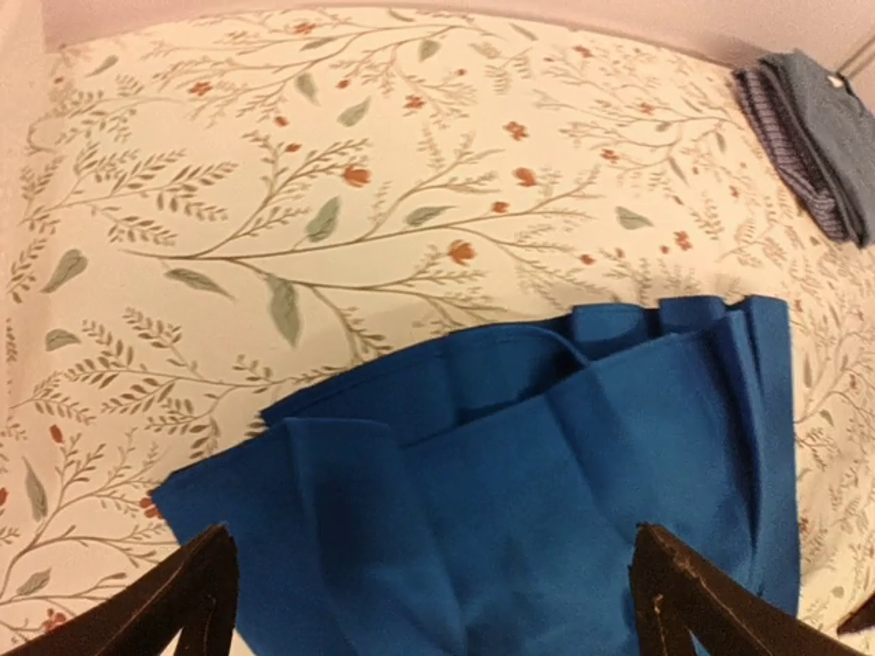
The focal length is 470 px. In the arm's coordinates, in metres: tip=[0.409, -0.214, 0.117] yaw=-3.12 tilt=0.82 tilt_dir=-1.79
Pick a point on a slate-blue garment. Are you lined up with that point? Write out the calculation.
Slate-blue garment: pixel (442, 499)
Spot straight below the gripper: (373, 518)
Error right in the picture ≈ 0.023 m
Error up in the picture ≈ 0.011 m
Picture right, in the arm's axes = (cos(yaw), sin(yaw)) = (cos(-3.12), sin(-3.12)) = (-1.000, -0.022)
Picture up, in the arm's axes = (-sin(yaw), cos(yaw)) = (0.022, -1.000)
Move = error right × picture right + error up × picture up = 0.023 × (-1.000, -0.022) + 0.011 × (0.022, -1.000) = (-0.023, -0.012) m
Goal = tip + move = (0.409, -0.214) + (-0.023, -0.012) = (0.386, -0.226) m
Distance to move = √((-0.023)² + (-0.012)²) = 0.026 m
Lined up (within 0.02 m)? 0.026 ≥ 0.02, so no
